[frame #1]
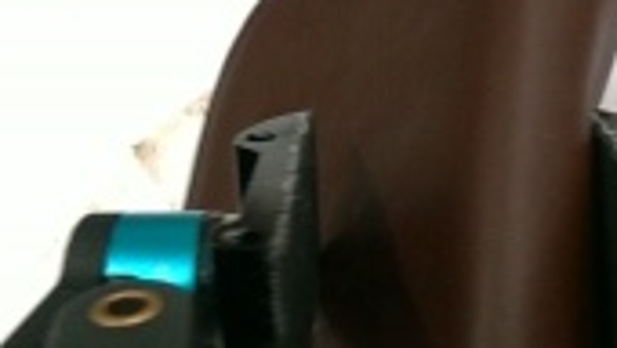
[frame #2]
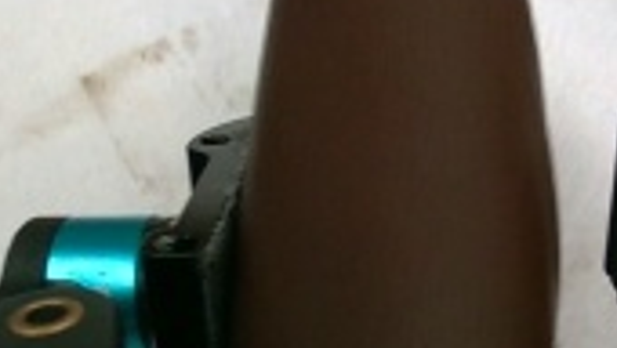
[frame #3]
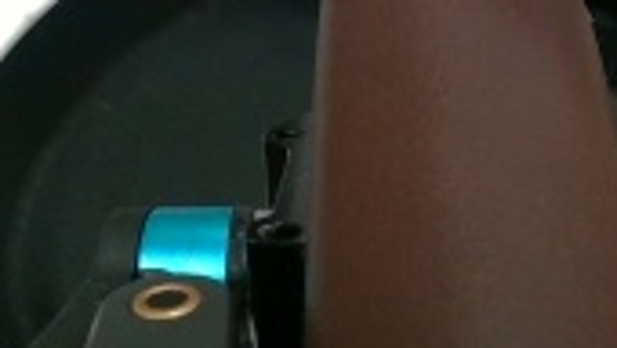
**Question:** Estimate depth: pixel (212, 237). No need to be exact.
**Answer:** About 86 mm from the camera.

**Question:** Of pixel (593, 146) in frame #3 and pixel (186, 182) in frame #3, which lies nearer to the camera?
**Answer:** Pixel (593, 146) in frame #3 is closer to the camera.

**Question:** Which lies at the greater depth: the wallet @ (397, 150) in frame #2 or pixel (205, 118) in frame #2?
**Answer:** Pixel (205, 118) in frame #2 sits farther back.

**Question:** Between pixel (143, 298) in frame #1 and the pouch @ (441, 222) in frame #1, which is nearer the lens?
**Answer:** Pixel (143, 298) in frame #1 is in front.

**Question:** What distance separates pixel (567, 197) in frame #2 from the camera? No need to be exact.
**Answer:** About 162 mm from the camera.

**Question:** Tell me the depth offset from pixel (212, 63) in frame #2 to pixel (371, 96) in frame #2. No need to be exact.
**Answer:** About -110 mm.

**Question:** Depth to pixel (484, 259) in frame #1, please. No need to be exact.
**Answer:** 91 mm.

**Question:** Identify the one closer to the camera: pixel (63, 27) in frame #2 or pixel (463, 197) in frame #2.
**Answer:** Pixel (463, 197) in frame #2, by the look of it.

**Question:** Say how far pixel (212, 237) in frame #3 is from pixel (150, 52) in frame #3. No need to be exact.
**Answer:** Just about 162 mm.

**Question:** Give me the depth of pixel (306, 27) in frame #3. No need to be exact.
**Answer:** 227 mm or so.

